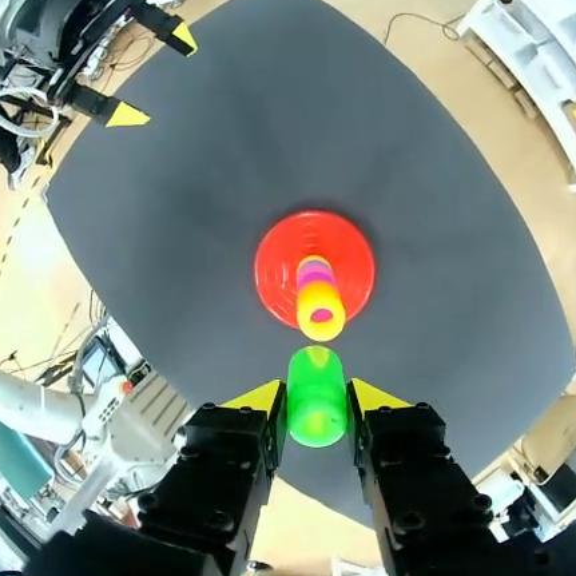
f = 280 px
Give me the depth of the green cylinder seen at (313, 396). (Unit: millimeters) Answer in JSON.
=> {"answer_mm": 100}
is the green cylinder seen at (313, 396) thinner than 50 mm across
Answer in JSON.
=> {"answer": true}
